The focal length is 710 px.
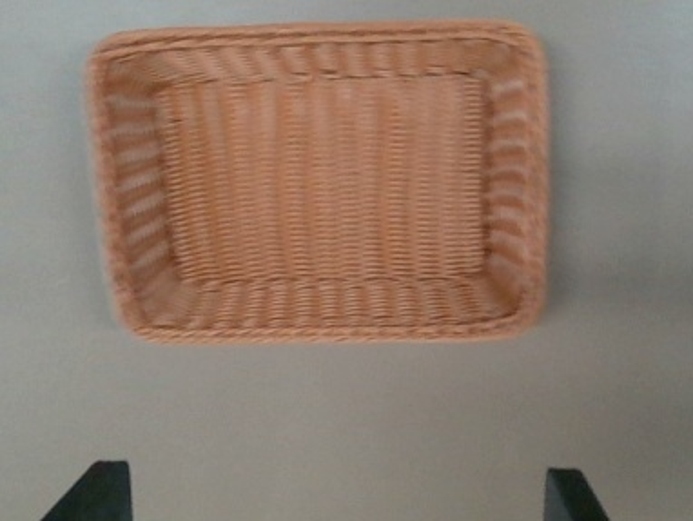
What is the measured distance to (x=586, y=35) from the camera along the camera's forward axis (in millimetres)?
554

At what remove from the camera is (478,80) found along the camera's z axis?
1.843 ft

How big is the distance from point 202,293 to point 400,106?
0.763 ft

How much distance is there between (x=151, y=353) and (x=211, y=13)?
0.302 meters

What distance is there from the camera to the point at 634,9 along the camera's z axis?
54.6cm

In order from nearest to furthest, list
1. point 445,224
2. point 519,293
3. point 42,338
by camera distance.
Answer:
point 519,293
point 445,224
point 42,338

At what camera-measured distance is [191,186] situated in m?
0.605

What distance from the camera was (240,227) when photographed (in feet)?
2.003

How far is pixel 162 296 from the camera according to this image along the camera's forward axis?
0.607 metres

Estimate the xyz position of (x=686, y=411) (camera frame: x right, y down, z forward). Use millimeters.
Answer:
(311, 137, 628)

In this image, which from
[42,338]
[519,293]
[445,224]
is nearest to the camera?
[519,293]

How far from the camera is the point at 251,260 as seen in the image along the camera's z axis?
24.29 inches

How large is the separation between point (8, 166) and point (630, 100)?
0.530 meters

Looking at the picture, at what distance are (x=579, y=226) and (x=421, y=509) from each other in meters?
0.304

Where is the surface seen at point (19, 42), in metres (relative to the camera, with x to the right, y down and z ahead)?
(-0.270, -0.181, 0.588)

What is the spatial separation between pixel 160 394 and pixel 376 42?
1.219ft

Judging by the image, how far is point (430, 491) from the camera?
0.665m

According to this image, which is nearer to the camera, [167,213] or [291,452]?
[167,213]

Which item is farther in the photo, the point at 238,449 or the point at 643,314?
the point at 238,449

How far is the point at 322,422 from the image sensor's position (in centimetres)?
65.5

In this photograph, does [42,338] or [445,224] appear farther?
[42,338]

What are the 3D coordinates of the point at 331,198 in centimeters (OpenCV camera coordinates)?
(-1.2, -5.3, 59.8)

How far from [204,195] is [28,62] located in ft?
0.593
